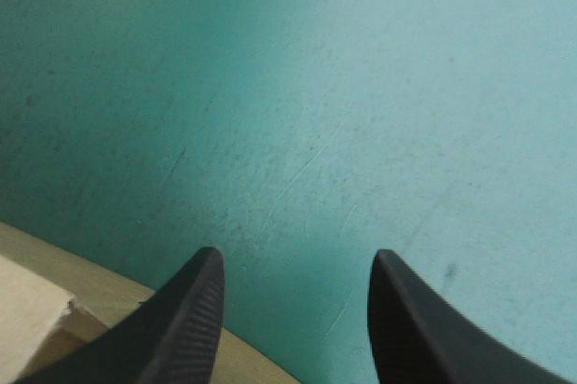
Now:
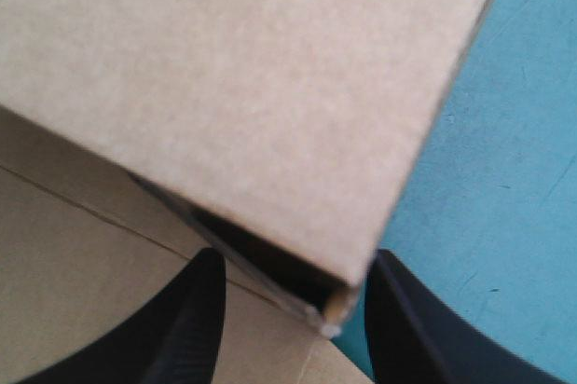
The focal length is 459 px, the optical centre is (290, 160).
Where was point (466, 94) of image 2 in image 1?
[262, 247]
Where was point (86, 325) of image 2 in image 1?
out of view
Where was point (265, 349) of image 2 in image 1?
out of view
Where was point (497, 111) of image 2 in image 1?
[286, 262]
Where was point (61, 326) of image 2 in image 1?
out of view
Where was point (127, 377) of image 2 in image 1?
on the gripper
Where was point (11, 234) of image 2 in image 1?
out of view
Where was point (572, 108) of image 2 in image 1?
[347, 259]
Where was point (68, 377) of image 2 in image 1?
on the gripper
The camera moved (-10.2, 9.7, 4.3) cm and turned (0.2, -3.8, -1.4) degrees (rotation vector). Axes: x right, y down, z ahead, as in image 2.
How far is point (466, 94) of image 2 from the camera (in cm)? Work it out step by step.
In image 1: (262, 247)
Lens distortion: small
Without the rotation = (262, 247) rotated by (-0.2, 3.8, 1.4) degrees = (290, 248)
Shift in x = 290 - 466 = -176 px
Pixels from centre = 290 - 290 = 0 px
Depth = (focal length * move right - pixels from centre * move ahead) / shift = (459 * (-10.2) - 0 * 4.3) / (-176) = (-4681.8 - 0) / (-176) = -4681.8 / (-176) = 26.6 cm
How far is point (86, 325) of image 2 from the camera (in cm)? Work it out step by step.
In image 1: out of view, so can't triangulate
Depth ≈ 26.4 cm
